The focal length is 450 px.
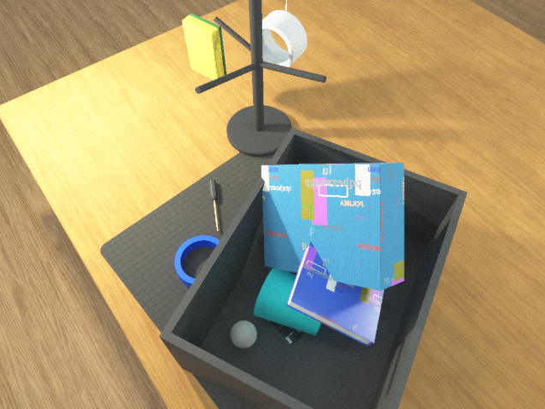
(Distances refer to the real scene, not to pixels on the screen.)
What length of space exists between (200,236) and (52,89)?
0.568 m

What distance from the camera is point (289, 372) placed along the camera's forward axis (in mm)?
712

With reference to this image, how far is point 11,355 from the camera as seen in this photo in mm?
1435

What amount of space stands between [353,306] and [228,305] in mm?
244

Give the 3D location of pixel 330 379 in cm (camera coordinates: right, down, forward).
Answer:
(9.2, 27.5, 70.6)

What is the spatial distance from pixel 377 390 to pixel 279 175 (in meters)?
0.355

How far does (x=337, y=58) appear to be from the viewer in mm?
1122

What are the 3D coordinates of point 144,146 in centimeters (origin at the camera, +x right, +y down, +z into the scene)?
(-27.7, -12.6, 96.7)

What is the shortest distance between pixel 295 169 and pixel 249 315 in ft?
0.891

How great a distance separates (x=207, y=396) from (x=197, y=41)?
0.624 m

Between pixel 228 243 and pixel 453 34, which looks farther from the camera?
pixel 453 34

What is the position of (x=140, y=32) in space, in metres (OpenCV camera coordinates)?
(-0.686, -0.889, 2.320)

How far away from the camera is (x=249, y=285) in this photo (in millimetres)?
791

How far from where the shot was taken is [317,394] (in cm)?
69.5

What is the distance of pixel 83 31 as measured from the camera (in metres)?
2.324

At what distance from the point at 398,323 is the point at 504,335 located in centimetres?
17.3

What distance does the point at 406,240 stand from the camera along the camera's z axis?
84.0 centimetres

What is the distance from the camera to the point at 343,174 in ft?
1.966

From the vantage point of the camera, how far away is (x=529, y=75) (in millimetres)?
1089
